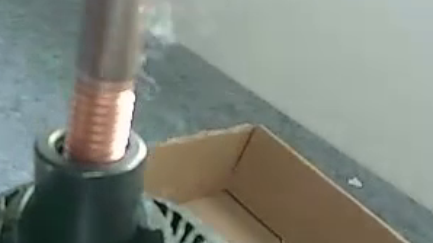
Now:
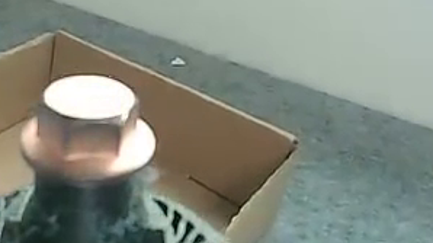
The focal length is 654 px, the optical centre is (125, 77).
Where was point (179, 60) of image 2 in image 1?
[356, 181]
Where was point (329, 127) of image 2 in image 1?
out of view
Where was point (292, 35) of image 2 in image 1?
out of view
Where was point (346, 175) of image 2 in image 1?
out of view
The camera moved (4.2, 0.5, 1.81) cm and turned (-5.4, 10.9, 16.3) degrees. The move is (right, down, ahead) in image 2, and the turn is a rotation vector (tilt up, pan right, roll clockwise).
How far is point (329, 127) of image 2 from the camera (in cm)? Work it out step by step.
In image 1: out of view, so can't triangulate
Estimated depth ≈ 42.8 cm
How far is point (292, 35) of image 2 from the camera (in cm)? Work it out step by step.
In image 1: out of view, so can't triangulate
Estimated depth ≈ 46.5 cm
